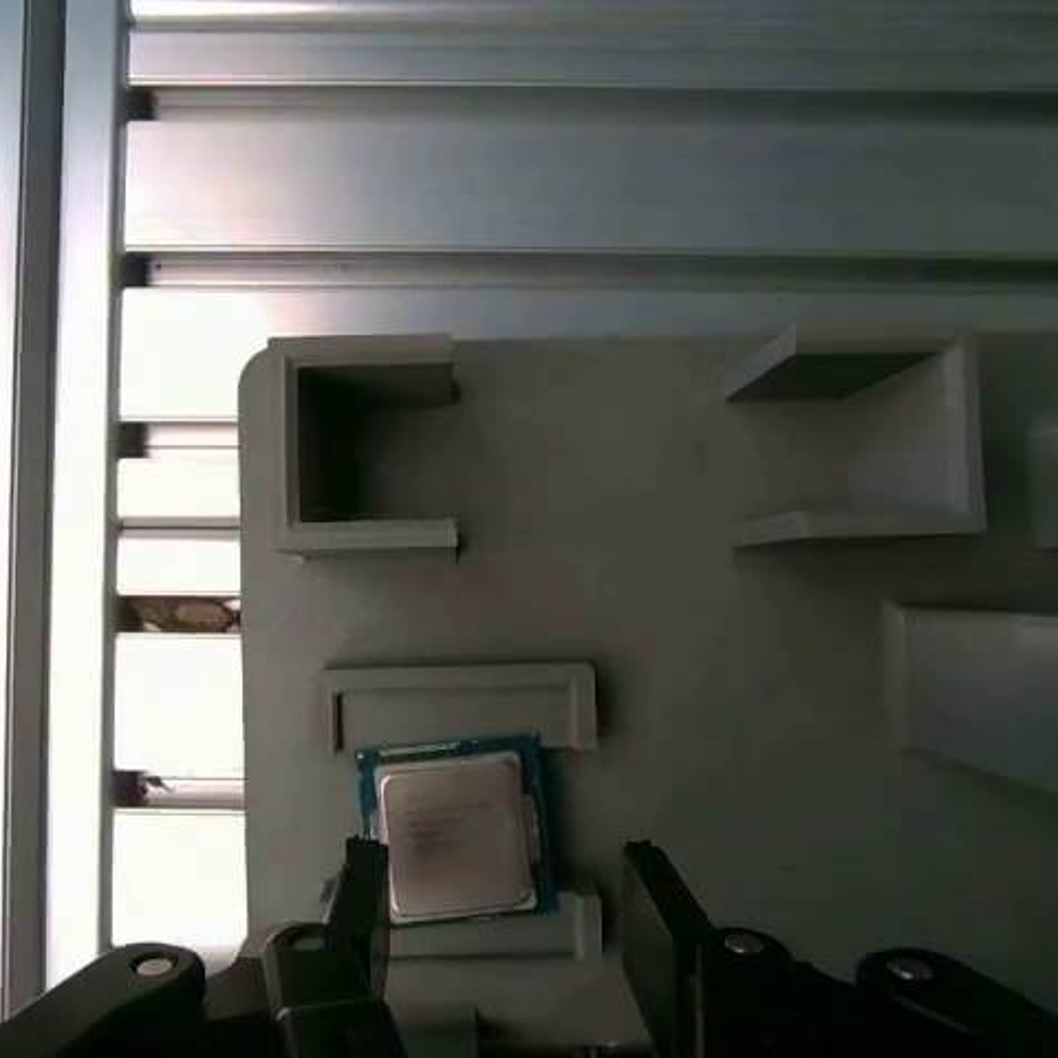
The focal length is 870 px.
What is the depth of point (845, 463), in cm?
19.2
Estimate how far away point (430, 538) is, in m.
0.154
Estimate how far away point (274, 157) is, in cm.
20.2
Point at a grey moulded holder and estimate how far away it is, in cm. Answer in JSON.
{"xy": [895, 395], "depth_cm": 17.2}
